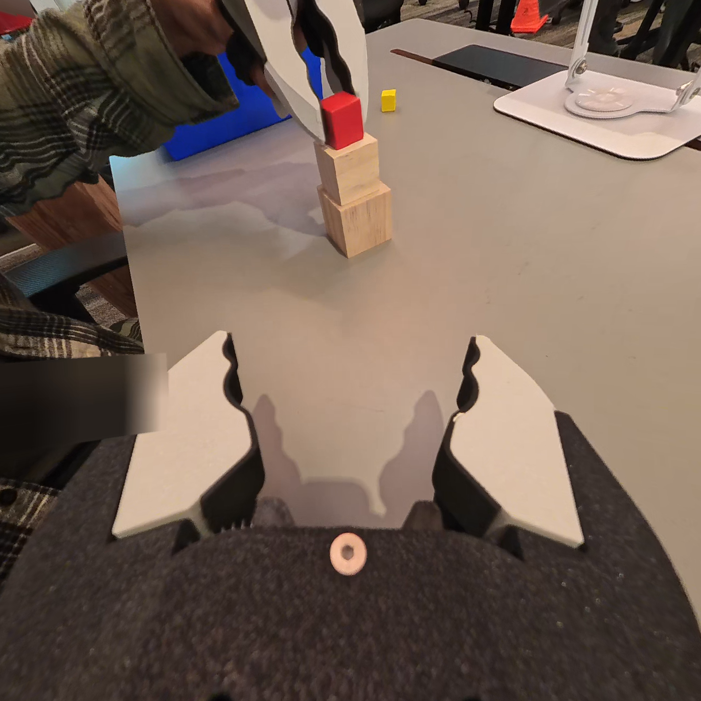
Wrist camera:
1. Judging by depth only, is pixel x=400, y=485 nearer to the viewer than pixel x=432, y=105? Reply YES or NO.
YES
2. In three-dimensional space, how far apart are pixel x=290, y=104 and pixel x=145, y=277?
22.9 centimeters
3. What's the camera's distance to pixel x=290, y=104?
20.8 centimeters
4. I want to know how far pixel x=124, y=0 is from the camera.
22.5 centimeters
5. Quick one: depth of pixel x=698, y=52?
187.5 centimeters
